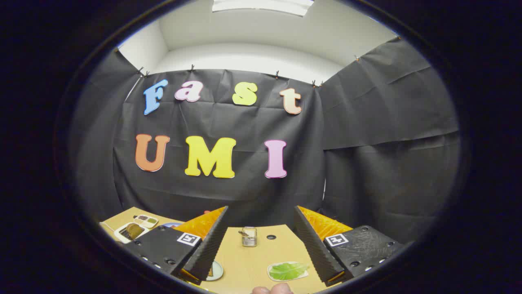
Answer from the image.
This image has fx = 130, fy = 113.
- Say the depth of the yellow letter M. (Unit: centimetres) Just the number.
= 86
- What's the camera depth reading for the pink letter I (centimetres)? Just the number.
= 92
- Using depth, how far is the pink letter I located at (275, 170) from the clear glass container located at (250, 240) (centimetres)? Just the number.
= 57
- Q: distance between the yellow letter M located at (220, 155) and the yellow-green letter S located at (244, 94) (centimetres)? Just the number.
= 57
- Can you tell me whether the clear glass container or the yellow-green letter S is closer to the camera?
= clear glass container
